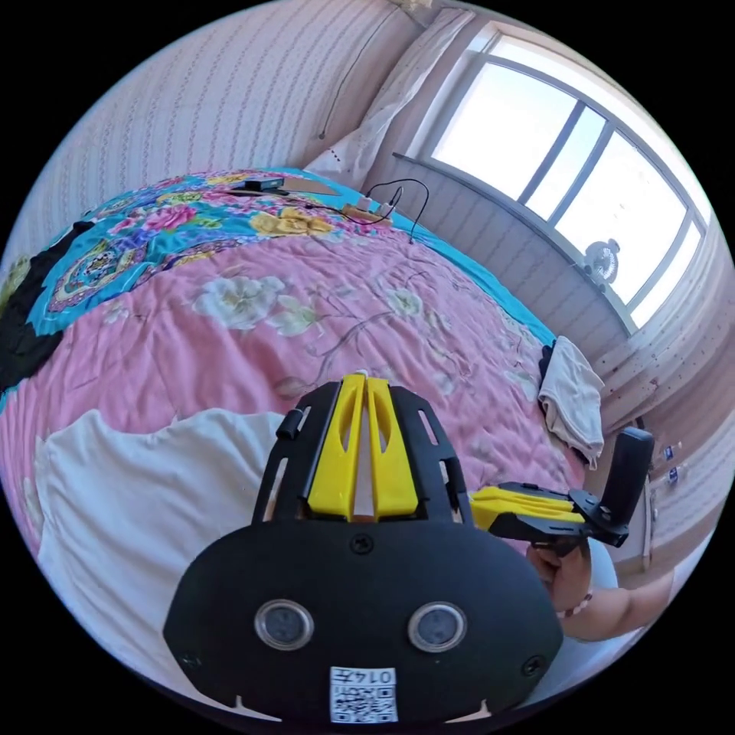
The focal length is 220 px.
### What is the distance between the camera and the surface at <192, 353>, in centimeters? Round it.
About 19 cm from the camera.

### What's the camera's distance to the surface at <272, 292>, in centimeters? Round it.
28 cm from the camera.

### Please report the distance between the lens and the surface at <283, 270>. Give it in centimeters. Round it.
32 cm.

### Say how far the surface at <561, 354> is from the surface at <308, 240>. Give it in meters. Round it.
My estimate is 0.73 m.

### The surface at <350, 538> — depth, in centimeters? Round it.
I'd say 5 cm.

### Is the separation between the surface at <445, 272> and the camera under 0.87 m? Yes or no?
Yes.

